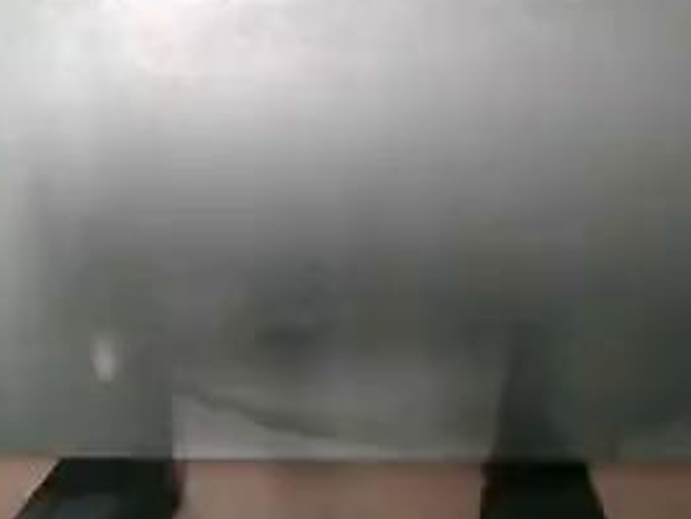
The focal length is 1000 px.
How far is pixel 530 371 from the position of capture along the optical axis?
157 millimetres

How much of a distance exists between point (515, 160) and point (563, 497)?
50mm

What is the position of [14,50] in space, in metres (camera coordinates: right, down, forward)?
(-0.049, -0.031, 0.148)

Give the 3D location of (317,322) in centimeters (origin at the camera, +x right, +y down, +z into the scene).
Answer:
(-0.4, 1.0, 15.6)

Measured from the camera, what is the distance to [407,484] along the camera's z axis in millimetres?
163

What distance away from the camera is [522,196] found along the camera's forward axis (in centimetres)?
15.1

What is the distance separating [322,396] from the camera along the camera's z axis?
159 mm

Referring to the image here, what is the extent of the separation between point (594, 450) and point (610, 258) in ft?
0.103

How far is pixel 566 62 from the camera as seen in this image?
0.147m

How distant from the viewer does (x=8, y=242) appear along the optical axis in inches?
6.08

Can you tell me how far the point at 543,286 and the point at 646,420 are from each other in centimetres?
2.8

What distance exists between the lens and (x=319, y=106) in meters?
0.149

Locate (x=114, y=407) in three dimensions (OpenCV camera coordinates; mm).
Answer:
(-36, 23, 160)

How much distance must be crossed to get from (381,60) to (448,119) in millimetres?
13

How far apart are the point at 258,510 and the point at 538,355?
0.169 ft

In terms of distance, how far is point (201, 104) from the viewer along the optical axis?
0.490 feet

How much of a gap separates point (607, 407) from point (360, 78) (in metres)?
0.065

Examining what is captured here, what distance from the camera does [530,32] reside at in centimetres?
14.6
